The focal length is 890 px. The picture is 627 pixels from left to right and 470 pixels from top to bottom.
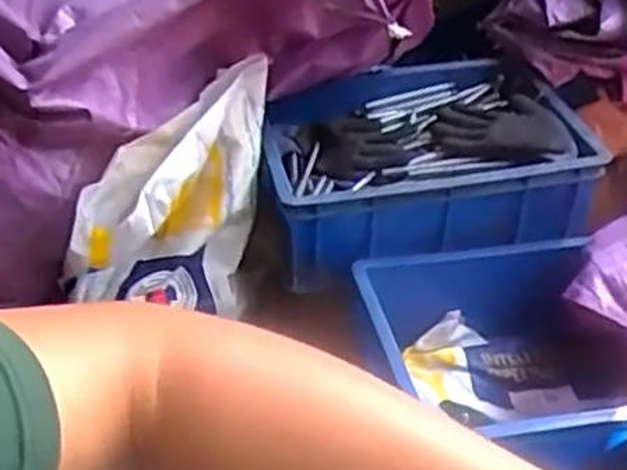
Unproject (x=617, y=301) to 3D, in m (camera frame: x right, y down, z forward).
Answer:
(0.335, 0.075, 1.000)

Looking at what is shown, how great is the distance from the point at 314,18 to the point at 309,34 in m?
0.033

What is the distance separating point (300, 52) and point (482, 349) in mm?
444

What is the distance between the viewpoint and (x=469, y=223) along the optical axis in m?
1.094

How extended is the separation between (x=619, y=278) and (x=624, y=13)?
0.371 m

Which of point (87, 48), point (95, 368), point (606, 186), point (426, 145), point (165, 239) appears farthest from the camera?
point (606, 186)

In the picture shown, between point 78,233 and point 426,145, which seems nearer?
point 78,233

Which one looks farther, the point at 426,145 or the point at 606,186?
the point at 606,186

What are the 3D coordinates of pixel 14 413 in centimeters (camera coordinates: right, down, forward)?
(-11.5, 6.9, 33.0)

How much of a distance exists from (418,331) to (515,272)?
0.143 meters

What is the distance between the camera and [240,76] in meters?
1.040

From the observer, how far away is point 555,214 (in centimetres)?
112.1

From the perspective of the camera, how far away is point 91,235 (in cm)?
95.2

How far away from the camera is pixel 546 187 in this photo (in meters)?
1.087

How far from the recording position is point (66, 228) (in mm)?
986

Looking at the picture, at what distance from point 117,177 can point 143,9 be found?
20.6 centimetres

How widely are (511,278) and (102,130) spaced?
538mm

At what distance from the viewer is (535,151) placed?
1.129m

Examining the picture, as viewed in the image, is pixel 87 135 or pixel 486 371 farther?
pixel 486 371

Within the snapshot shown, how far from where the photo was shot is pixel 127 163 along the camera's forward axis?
3.287ft

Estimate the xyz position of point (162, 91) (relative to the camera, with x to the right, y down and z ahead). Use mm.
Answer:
(-180, -170, 1058)

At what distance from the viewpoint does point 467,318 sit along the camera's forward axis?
114.3 centimetres

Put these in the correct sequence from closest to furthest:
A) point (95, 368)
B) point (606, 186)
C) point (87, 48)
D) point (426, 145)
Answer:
point (95, 368)
point (87, 48)
point (426, 145)
point (606, 186)
